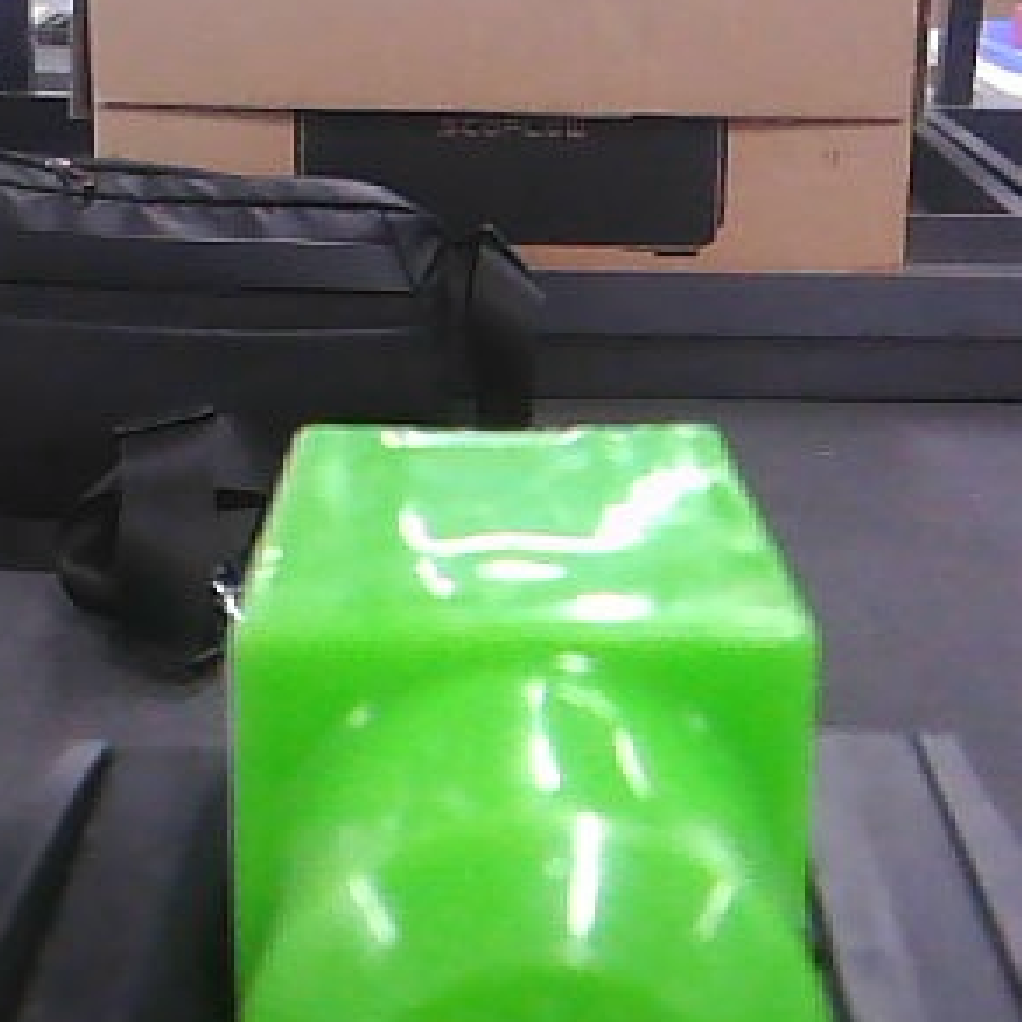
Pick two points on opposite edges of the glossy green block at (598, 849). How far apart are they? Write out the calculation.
Physical span: about 2.9 cm
Edge pixels: (234, 852), (811, 848)
Apparent span = sqrt((811 - 234)^2 + (852 - 848)^2) = 577 px
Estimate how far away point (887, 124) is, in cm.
95.5
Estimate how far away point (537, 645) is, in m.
0.088
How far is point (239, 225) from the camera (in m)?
0.816
